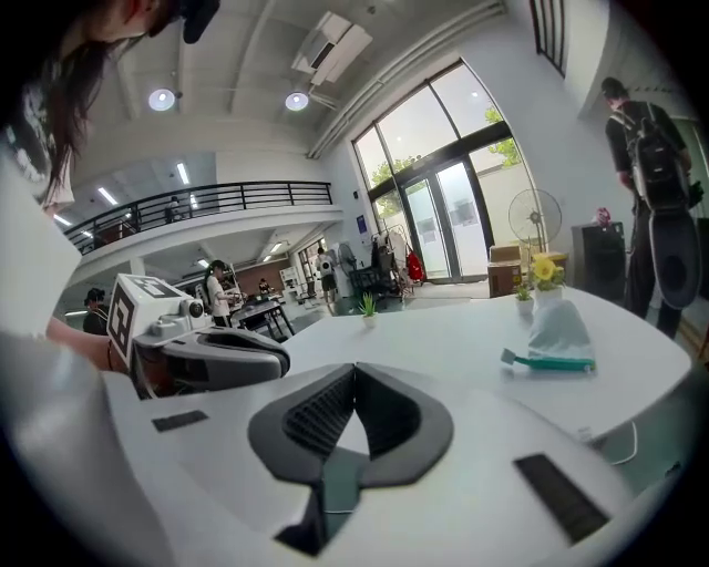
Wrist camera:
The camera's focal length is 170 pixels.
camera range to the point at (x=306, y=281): 5.5 m
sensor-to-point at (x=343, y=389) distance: 0.1 m
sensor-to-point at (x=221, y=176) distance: 3.0 m
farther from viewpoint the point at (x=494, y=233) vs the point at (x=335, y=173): the point at (x=335, y=173)
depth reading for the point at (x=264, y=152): 3.6 m
